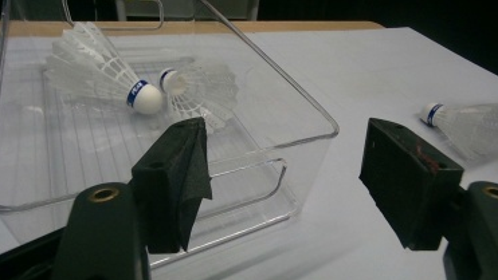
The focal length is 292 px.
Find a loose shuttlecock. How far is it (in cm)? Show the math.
Position in the image: (470, 121)
Opposite edges: (463, 105), (463, 156)
Apparent span = 156 - 105 = 51 px
Actual span ~ 5.5 cm
Distance = focal length * actual span / apparent span = 292 * 5.5 / 51 = 31.5 cm
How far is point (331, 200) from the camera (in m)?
0.230
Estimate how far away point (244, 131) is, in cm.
27.0
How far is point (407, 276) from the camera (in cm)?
19.3
